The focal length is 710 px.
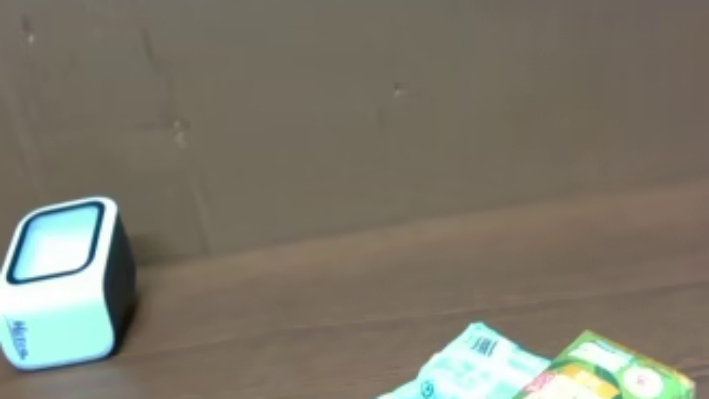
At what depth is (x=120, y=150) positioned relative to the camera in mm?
632

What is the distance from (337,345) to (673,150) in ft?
1.133

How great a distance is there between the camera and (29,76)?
2.004 feet

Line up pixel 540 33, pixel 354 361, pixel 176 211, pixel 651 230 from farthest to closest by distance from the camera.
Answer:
pixel 176 211 > pixel 540 33 > pixel 651 230 > pixel 354 361

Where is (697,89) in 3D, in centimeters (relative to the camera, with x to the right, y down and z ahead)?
(27.6, -8.7, 60.5)

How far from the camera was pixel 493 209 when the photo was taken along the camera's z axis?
0.634 m

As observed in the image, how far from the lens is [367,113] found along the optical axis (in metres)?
0.617

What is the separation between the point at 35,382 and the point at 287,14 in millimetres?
352

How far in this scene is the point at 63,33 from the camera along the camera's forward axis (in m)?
0.598

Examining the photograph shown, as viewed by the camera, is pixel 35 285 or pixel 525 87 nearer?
pixel 35 285

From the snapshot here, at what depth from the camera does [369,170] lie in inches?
24.97

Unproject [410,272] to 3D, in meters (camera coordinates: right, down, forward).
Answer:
(0.043, 0.057, 0.552)

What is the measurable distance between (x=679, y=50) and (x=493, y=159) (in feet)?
0.539

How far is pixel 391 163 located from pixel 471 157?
0.069 metres

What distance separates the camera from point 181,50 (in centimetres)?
60.2

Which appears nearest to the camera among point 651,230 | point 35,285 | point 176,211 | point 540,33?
point 35,285

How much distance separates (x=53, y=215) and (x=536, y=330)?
1.289 ft

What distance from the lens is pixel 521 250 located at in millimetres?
555

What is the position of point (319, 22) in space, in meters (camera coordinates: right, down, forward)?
(-0.030, -0.144, 0.592)

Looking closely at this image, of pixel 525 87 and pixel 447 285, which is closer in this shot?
pixel 447 285

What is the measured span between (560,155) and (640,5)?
129 mm

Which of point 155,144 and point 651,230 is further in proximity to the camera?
point 155,144

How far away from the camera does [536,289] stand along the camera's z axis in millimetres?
496
